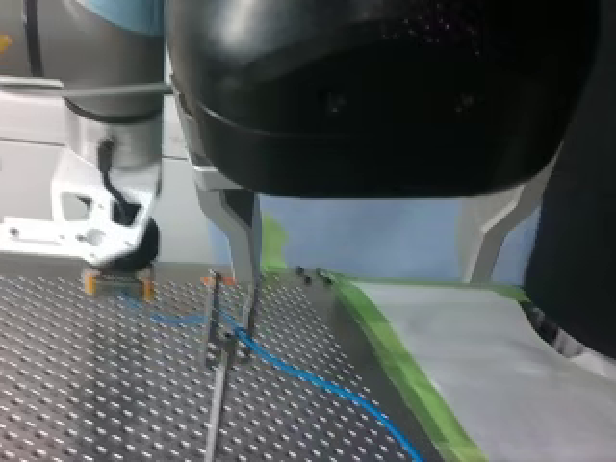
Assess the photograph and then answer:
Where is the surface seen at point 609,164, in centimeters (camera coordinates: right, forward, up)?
(38.8, 75.6, 8.5)

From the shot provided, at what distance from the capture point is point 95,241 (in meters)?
0.437

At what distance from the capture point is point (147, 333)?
22.86 inches

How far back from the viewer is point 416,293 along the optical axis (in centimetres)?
81.7

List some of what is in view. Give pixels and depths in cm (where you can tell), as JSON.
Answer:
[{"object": "blue cable", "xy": [314, 380]}, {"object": "thin post", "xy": [218, 399], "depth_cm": 37.2}]

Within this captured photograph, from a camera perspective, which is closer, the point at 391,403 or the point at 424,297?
the point at 391,403

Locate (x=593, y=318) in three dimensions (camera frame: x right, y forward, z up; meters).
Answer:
(0.383, 0.780, -0.118)

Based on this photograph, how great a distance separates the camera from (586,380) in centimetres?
70.9

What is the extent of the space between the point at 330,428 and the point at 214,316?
0.199 metres

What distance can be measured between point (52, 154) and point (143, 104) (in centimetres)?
75.6

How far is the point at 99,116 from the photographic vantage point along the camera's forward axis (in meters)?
0.431

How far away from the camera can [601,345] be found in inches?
30.40

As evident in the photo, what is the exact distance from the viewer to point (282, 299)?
710 mm

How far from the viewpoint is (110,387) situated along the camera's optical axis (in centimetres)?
49.1

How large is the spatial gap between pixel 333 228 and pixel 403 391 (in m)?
0.509

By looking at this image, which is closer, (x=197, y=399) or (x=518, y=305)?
(x=197, y=399)

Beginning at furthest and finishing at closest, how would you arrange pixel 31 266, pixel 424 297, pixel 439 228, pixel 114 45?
pixel 439 228 > pixel 424 297 > pixel 31 266 > pixel 114 45

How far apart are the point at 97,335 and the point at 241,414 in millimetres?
172
